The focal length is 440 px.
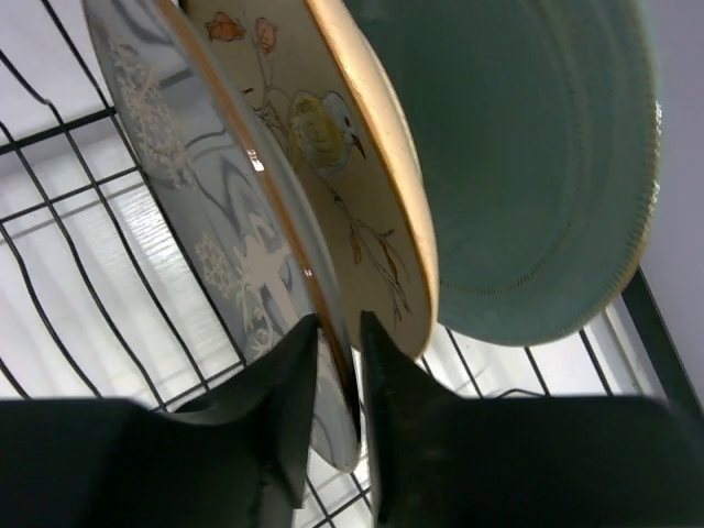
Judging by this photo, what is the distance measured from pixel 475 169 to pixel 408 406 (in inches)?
5.65

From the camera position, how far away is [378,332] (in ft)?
0.40

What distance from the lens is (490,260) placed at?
0.20 meters

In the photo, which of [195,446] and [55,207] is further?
[55,207]

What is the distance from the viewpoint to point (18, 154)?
26.1 cm

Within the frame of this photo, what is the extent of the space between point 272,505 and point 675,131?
0.34m

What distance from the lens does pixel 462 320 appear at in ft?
0.77

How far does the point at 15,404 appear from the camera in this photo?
0.03 metres

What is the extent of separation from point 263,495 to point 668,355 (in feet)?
0.67

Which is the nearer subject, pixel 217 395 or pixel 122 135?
pixel 217 395

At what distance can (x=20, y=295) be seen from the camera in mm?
255

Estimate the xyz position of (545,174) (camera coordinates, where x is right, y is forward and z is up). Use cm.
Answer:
(7.0, 15.9, 3.4)

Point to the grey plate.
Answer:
(198, 220)

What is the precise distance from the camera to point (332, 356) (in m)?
0.12

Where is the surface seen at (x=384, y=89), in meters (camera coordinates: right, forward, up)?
(0.008, 0.111, 0.046)

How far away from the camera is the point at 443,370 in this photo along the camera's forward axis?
33.0cm

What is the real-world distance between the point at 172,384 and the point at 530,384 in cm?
27.2

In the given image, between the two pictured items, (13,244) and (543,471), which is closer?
(543,471)
